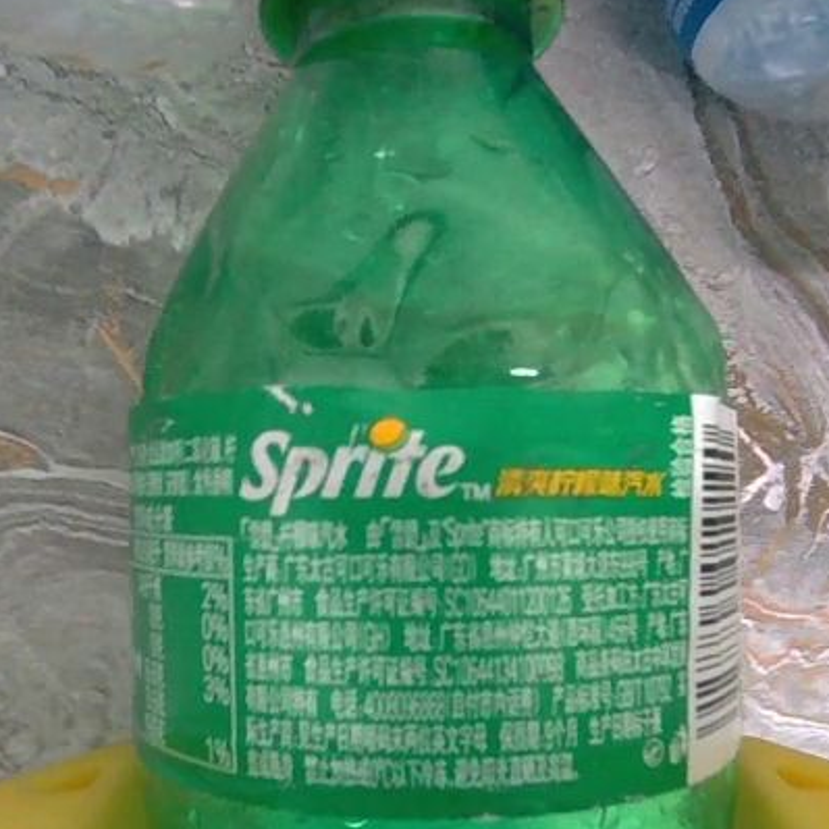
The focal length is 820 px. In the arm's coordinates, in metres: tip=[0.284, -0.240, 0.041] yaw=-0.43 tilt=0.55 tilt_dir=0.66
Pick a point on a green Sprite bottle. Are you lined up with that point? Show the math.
Green Sprite bottle: at (433, 607)
Spot straight below the gripper: (432, 788)
Offset right in the image ≈ -0.009 m
Offset up in the image ≈ 0.024 m
Image right, in the arm's axes = (cos(yaw), sin(yaw)) = (cos(-0.43), sin(-0.43)) = (0.909, -0.417)
Image up, in the arm's axes = (-sin(yaw), cos(yaw)) = (0.417, 0.909)
Move = offset right × image right + offset up × image up = -0.009 × (0.909, -0.417) + 0.024 × (0.417, 0.909) = (0.002, 0.026) m
Goal = tip + move = (0.284, -0.240) + (0.002, 0.026) = (0.286, -0.214) m
Distance to move = √(0.002² + 0.026²) = 0.026 m
Lined up (within 0.02 m)? 0.026 ≥ 0.02, so no
